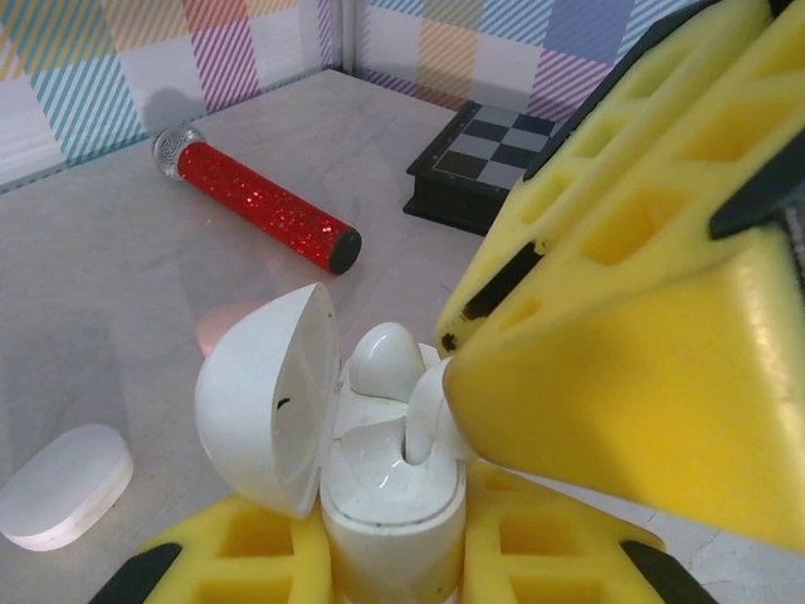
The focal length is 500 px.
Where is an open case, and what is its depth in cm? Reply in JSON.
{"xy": [267, 399], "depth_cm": 6.0}
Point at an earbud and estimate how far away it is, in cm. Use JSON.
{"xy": [423, 422], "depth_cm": 6.8}
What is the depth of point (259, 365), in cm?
6.5
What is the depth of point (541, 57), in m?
0.605
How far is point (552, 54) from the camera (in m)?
0.596
